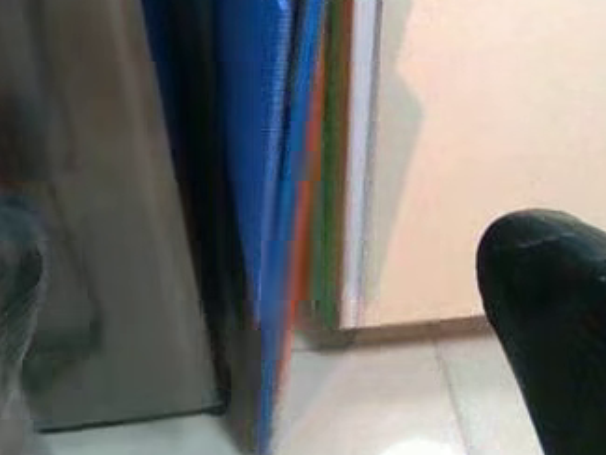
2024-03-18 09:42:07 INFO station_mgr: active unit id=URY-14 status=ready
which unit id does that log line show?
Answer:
The log line shows unit id URY-14.
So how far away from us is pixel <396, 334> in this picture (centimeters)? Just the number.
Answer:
94
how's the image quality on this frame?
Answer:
Blurry and low-res, with compression artifacts
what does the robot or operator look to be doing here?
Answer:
Unclear, maybe approaching some upright panels
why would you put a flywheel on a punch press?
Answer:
It stores energy between strokes and releases it during the punch, so a smaller motor can do the job.
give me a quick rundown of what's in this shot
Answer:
Several thin upright sheets in blue, orange, green and white stand between a dark grey surface and a cream panel on a pale tiled floor, with dark gripper fingers at the edges.
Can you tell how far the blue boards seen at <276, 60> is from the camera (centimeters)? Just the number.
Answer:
46
